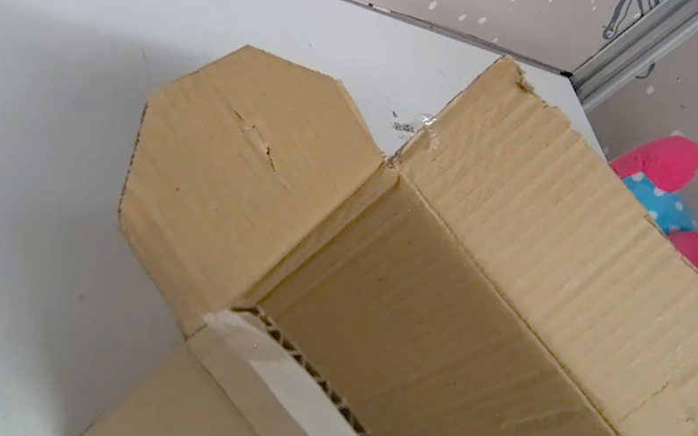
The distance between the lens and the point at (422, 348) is 30.2 cm.
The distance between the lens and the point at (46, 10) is 39.0 cm.
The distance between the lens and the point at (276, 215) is 20.8 cm.
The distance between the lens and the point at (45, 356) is 29.4 cm.
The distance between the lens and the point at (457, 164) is 26.5 cm.
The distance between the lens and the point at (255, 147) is 21.0 cm.
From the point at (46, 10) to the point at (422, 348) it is 32.8 cm.
